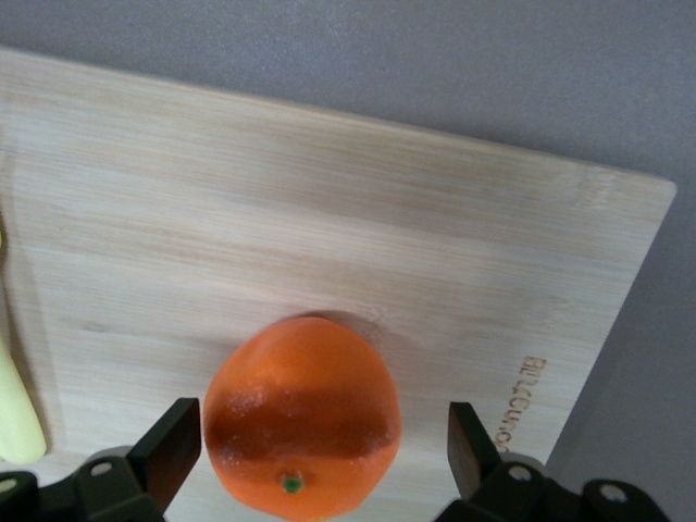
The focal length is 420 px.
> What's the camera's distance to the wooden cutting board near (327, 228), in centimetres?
16.7cm
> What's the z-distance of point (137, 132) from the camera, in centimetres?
15.5cm
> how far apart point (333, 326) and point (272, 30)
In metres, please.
0.112m
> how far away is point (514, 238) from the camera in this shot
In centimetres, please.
16.7cm
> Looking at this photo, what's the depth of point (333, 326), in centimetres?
16.5cm
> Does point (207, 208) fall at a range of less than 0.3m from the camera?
yes
